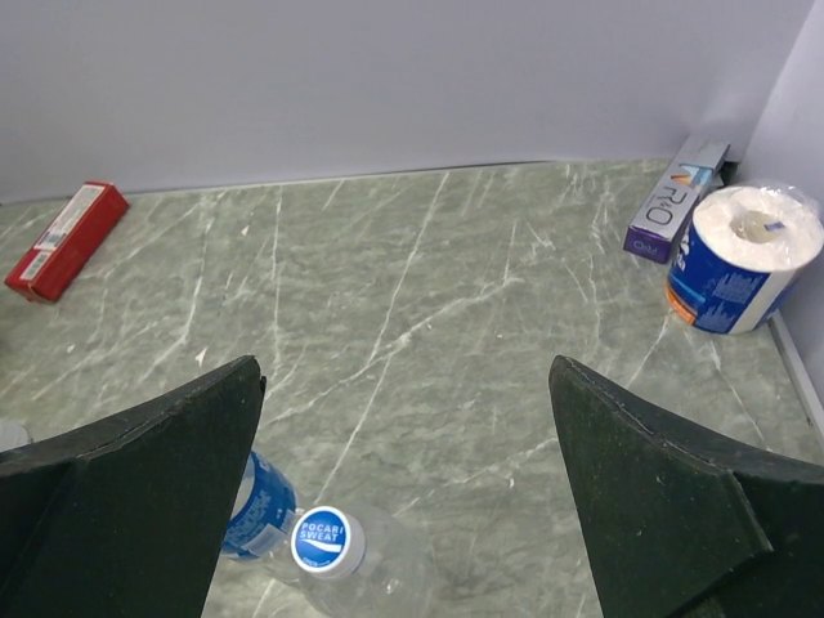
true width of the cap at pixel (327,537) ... 0.03 m
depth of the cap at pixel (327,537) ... 0.23 m
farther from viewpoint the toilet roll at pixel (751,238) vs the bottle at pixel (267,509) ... The toilet roll
